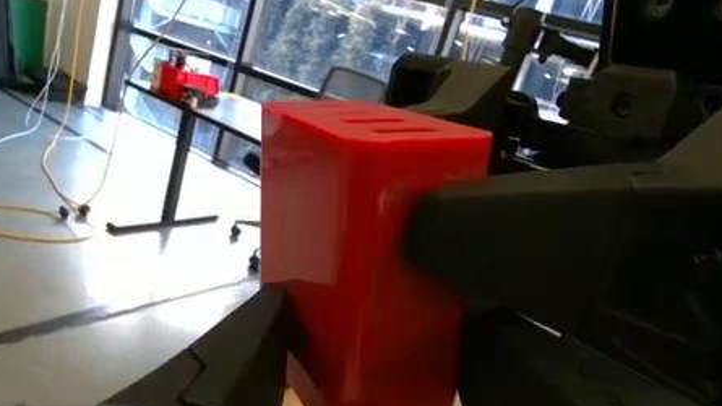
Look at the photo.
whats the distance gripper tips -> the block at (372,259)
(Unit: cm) 3.1 centimetres.
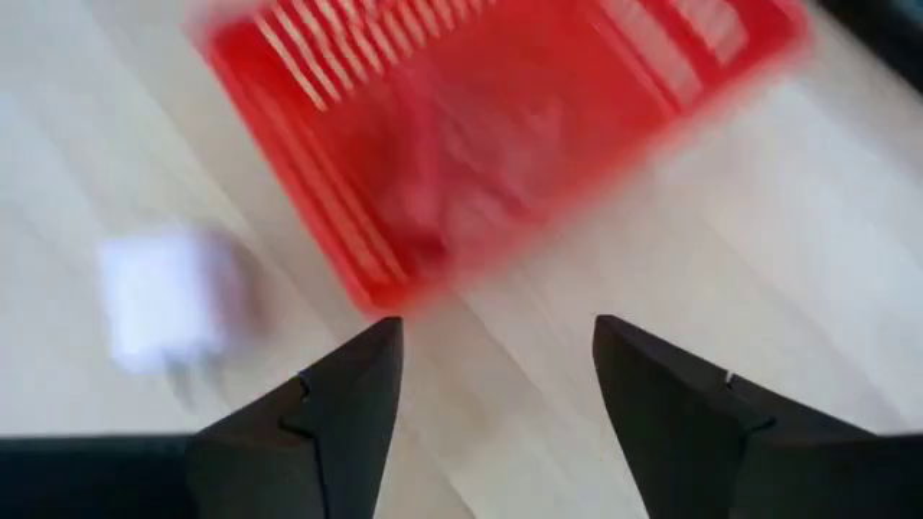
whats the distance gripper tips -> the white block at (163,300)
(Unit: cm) 12.3 centimetres.
